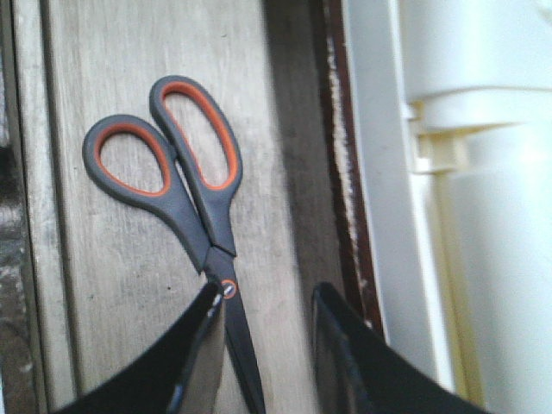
### How much distance lies between the point at [241, 95] and the point at [391, 298], point to point in mm? No need to be exact.
150 millimetres

### How much distance lies between the point at [468, 68] and the point at [536, 395], point to point in mm? No need to be exact.
110 millimetres

### How much distance lies between the point at [491, 365] and the point at [34, 357], point to point in mm? No need to be exact.
164 millimetres

### Range to the point at [253, 21] in mm? No need to be exact.
269 millimetres

### Check: the point at [536, 395] nearer than 270 millimetres to camera? Yes or no?
yes

### How far does the point at [491, 365] lie from the point of view of this shot in mm? No need to be exact.
147 millimetres

